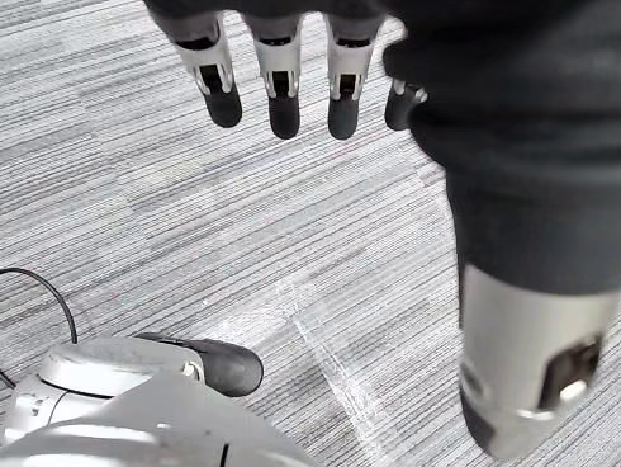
Is it the case that the point at (72, 429) is closer to the camera than the point at (44, 395)?
A: No
B: Yes
Answer: B
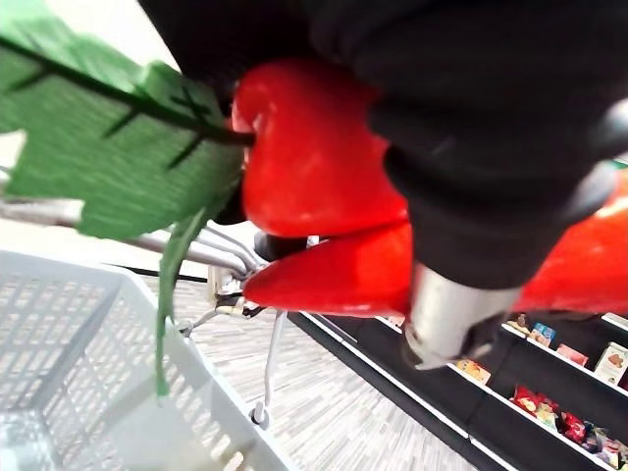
Is it the case that the point at (331, 224) is closer to the camera than the point at (578, 34)?
A: No
B: Yes
Answer: A
